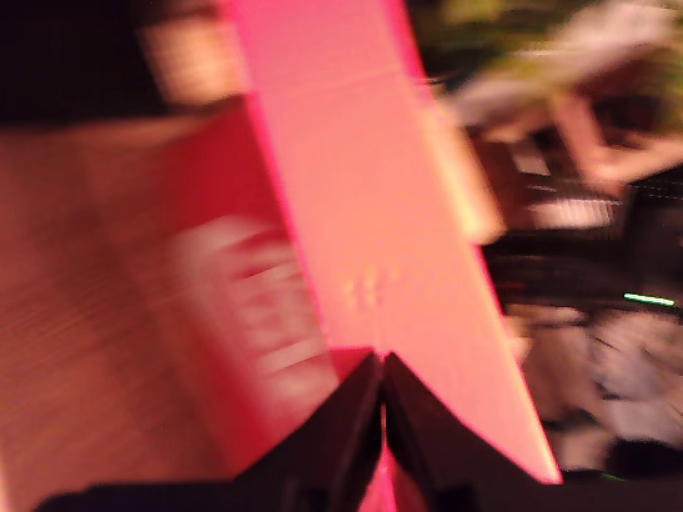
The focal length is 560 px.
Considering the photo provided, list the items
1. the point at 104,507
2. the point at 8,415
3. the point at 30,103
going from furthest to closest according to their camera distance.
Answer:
the point at 30,103
the point at 8,415
the point at 104,507

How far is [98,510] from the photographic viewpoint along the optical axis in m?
0.057

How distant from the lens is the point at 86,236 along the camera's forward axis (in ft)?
1.151

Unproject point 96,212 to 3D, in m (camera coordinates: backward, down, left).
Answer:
(-0.359, -0.027, 0.151)

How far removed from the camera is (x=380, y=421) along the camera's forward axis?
116mm

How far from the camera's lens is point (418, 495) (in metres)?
0.087

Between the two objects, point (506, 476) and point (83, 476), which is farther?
point (83, 476)

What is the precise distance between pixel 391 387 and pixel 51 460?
0.861 ft

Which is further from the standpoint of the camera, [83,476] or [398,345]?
[83,476]

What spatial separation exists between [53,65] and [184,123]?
0.295 feet

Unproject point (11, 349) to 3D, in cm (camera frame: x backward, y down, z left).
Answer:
(-30.6, 4.9, 17.2)

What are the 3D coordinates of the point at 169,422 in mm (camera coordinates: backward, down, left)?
(-354, 102, 105)

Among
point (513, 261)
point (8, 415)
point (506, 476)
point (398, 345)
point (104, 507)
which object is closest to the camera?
point (104, 507)

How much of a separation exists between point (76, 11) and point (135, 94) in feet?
0.200

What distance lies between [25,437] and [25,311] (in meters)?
0.066

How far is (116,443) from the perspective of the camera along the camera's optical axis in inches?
12.96

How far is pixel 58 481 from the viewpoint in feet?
0.993

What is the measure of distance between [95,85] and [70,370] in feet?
0.604

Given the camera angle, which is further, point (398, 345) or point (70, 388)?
point (70, 388)

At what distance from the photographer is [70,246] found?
342 millimetres

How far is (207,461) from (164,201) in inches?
6.84

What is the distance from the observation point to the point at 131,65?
40.1cm

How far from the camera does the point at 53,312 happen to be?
325mm
